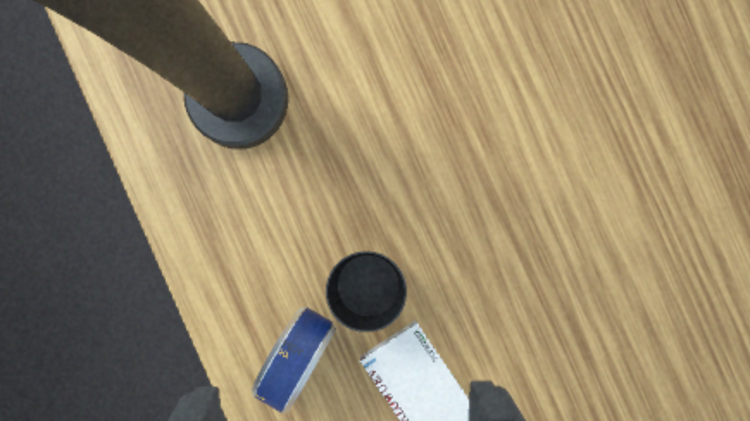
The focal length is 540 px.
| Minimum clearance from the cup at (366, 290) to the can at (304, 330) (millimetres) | 9 |
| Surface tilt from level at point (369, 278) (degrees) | 0 |
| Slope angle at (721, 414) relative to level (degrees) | 0 |
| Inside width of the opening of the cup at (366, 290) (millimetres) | 60 |
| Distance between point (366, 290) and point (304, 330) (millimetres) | 86 |
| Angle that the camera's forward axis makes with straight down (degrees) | 4 |
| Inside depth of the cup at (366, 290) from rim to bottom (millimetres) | 68 |
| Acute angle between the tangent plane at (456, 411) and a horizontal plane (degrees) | 0 |
